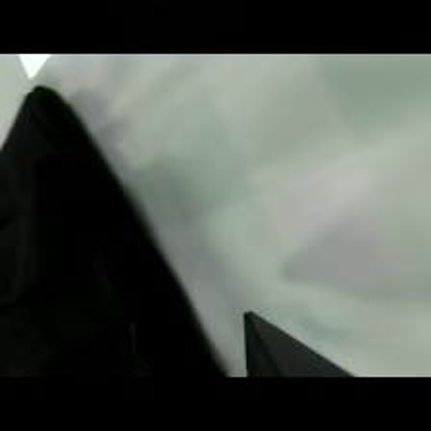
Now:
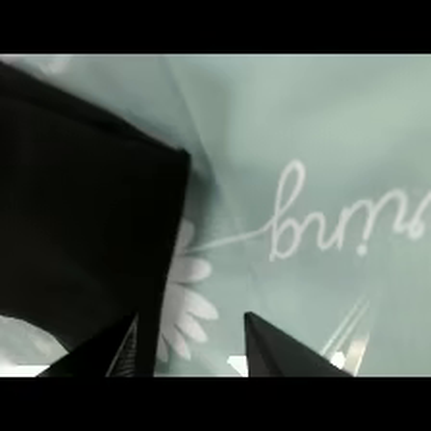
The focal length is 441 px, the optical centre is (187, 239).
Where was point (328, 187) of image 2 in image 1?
out of view
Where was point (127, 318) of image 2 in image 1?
on the gripper
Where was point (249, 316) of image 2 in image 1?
on the gripper
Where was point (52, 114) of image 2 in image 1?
out of view
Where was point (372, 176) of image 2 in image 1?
out of view
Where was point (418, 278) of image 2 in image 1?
out of view
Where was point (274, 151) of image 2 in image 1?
out of view
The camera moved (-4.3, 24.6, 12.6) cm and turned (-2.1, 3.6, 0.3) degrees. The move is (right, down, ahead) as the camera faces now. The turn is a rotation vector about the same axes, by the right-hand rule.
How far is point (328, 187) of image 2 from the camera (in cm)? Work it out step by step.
In image 1: out of view, so can't triangulate
Depth ≈ 17.3 cm
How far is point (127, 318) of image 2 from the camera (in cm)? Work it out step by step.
In image 1: it moves with the camera, so can't triangulate
Depth ≈ 18.5 cm
